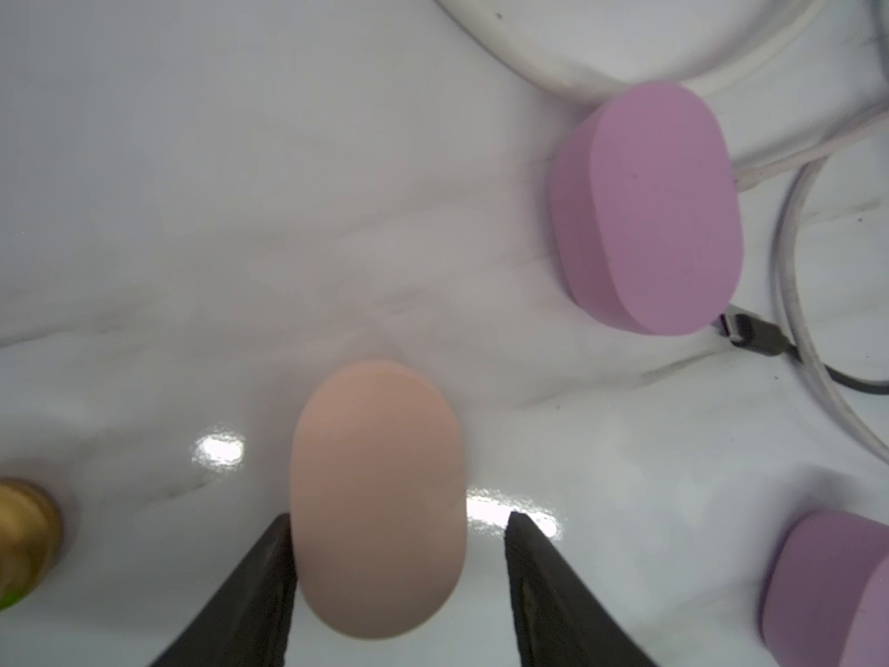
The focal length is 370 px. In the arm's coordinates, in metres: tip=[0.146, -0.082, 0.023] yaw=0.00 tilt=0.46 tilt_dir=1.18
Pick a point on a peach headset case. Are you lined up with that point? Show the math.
Peach headset case: at (379, 507)
Going straight down, the gripper lands at: (405, 536)
Offset right in the image: about -0.008 m
Offset up in the image: about 0.013 m
Image right, in the arm's axes = (cos(yaw), sin(yaw)) = (cos(0.00), sin(0.00)) = (1.000, 0.000)
Image up, in the arm's axes = (-sin(yaw), cos(yaw)) = (0.000, 1.000)
Move = offset right * image right + offset up * image up = -0.008 * (1.000, 0.000) + 0.013 * (0.000, 1.000) = (-0.008, 0.013) m
Goal = tip + move = (0.146, -0.082) + (-0.008, 0.013) = (0.138, -0.069) m
Length of the move = sqrt((-0.008)^2 + 0.013^2) = 0.015 m
Lined up (within 0.02 m)? 0.015 < 0.02, so yes
